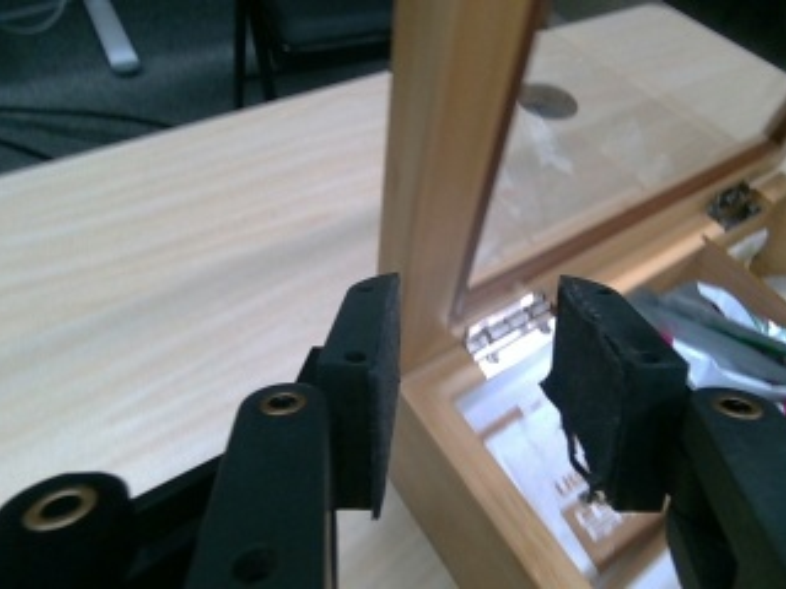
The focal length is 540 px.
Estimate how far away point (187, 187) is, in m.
0.31
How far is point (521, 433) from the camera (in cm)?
16.9
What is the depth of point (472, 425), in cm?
16.9
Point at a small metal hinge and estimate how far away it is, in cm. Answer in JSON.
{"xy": [512, 332], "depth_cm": 18.4}
